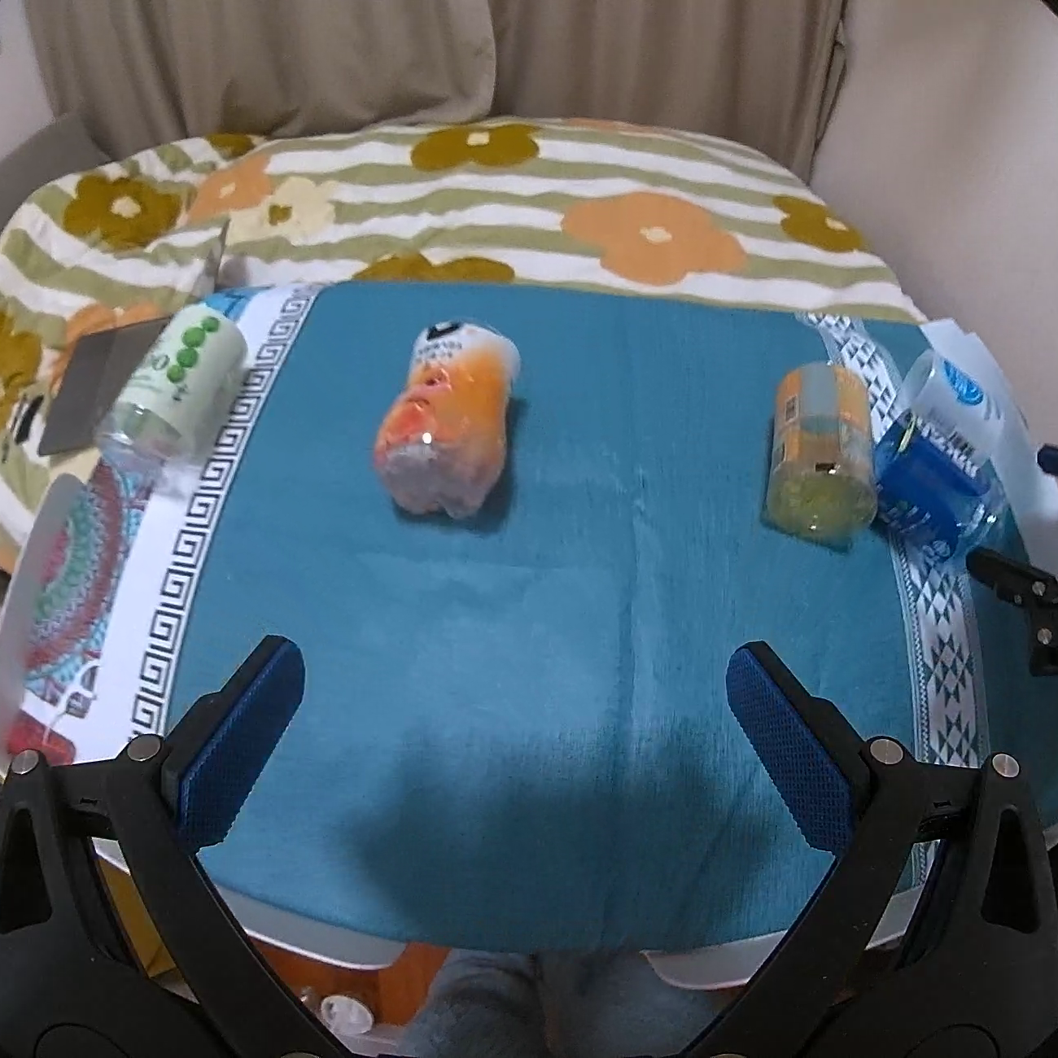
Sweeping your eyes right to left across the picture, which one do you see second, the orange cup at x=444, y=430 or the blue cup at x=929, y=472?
the orange cup

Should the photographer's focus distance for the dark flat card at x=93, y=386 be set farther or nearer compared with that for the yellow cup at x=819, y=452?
farther

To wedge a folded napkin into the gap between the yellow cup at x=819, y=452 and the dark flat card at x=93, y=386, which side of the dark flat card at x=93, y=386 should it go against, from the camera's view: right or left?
right

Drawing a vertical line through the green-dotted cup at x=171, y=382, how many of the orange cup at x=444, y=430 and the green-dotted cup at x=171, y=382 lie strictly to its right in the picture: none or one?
one

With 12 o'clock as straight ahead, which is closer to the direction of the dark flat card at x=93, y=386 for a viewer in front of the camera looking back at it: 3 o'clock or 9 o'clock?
3 o'clock

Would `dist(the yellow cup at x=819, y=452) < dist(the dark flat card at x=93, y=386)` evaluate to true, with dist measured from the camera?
yes

